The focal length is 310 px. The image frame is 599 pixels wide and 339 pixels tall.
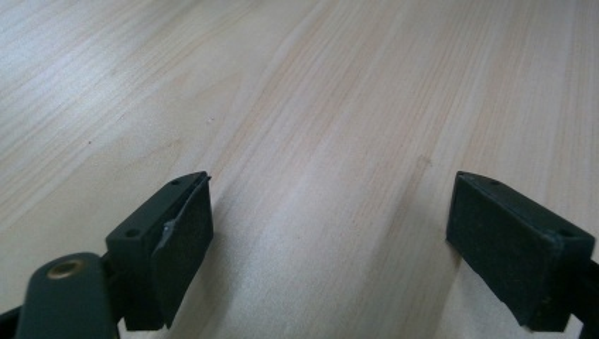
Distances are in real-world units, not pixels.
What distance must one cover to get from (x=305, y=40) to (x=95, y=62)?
0.331ft

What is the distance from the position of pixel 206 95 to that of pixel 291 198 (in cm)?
6.2

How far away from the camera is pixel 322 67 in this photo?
0.143 metres

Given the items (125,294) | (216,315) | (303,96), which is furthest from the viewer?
(303,96)

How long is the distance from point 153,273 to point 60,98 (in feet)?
0.384

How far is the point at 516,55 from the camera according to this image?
0.485ft

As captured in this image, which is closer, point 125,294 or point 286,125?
point 125,294

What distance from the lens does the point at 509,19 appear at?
0.529 feet

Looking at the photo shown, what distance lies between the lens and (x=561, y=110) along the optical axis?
0.430ft

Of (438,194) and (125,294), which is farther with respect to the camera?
(438,194)

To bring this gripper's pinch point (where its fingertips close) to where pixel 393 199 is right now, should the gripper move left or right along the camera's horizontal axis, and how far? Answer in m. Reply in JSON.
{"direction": "right", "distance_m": 0.024}

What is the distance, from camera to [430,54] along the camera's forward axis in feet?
0.486

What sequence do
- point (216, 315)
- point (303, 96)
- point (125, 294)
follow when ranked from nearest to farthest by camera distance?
point (125, 294) → point (216, 315) → point (303, 96)

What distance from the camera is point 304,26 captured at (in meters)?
0.158

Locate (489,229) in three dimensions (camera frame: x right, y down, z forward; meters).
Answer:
(0.044, 0.014, 0.070)

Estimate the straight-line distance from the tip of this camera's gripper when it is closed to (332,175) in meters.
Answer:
0.006

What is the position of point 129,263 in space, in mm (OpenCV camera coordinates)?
(-34, 19, 61)

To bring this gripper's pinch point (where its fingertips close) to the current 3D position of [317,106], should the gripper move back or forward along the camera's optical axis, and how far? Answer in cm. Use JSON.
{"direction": "forward", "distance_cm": 1.8}

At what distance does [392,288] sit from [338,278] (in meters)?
0.017

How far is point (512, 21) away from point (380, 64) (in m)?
0.080

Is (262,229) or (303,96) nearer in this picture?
(262,229)

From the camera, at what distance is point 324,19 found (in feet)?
0.525

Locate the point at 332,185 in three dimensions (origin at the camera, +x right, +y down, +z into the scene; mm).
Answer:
(12, 6, 114)

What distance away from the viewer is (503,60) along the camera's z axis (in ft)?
0.480

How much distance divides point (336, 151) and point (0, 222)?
4.83 inches

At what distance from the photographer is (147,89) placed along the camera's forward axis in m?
0.136

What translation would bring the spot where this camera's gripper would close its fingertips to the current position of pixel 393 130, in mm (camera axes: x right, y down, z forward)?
(29, -24, 12)
